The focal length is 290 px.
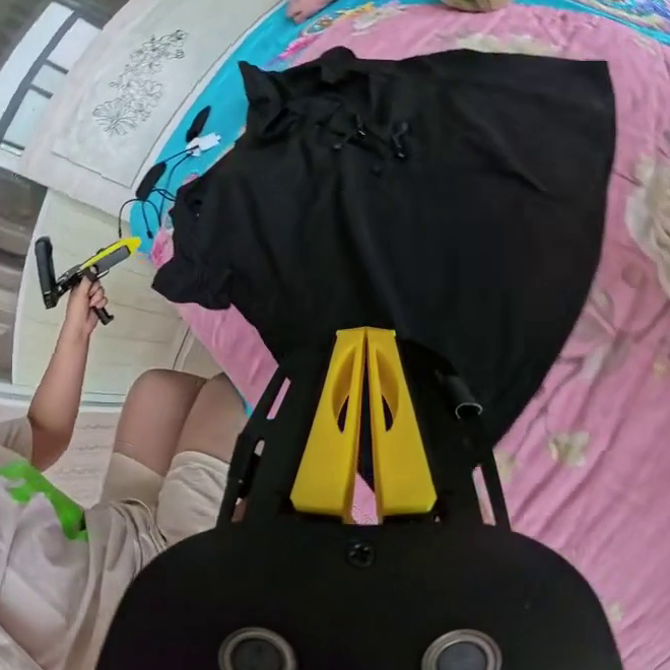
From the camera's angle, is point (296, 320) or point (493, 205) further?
point (296, 320)

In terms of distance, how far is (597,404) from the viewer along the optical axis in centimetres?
16.6

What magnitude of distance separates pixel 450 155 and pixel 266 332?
0.994 ft

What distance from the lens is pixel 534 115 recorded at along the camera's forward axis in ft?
0.70

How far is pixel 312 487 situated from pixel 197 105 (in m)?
1.16

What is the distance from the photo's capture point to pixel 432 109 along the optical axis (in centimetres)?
27.7

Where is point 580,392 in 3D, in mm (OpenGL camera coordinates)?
(198, -48, -176)

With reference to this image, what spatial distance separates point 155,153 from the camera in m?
0.77

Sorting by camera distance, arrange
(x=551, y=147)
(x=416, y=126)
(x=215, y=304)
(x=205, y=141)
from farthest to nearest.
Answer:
(x=205, y=141) > (x=215, y=304) > (x=416, y=126) > (x=551, y=147)

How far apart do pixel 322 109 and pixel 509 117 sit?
27.6cm

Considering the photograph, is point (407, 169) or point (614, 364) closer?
point (614, 364)

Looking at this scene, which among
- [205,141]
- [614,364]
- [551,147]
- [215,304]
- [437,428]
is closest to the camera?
[437,428]

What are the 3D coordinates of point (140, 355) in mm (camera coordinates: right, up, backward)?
(-1075, -116, -1376)

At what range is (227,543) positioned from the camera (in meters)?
0.05

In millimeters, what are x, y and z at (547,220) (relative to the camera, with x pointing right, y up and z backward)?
(195, 106, -205)

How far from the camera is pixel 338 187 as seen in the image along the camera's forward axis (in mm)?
325

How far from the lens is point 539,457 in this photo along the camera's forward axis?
0.605 feet

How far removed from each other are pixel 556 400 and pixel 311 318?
0.26 m

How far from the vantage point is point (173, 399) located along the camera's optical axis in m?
0.54

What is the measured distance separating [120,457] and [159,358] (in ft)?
4.03

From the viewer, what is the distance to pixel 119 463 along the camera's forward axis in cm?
42.1

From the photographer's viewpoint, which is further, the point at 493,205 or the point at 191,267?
the point at 191,267

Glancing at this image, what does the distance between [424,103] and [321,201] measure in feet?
0.63
